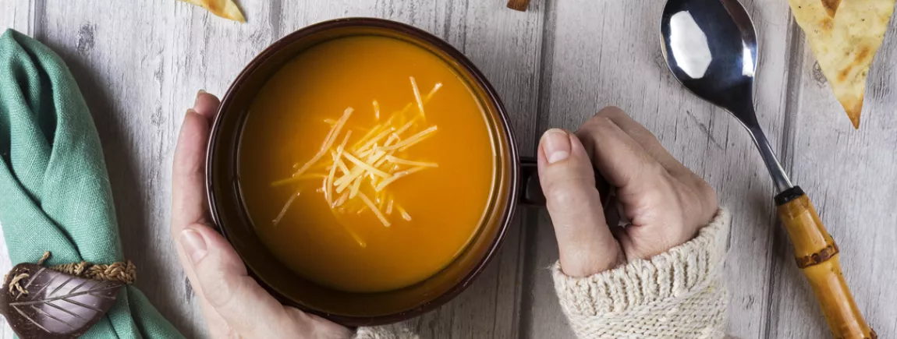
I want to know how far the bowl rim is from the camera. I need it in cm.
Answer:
36.5 cm
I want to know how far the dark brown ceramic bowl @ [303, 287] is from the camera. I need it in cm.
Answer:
38.9 cm
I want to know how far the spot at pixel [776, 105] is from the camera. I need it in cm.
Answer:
43.4 cm
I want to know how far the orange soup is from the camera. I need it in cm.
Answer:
37.7 cm
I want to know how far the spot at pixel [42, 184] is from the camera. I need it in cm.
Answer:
41.4 cm
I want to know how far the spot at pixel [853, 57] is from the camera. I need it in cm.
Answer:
41.6 cm
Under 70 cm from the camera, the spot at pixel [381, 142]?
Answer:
yes
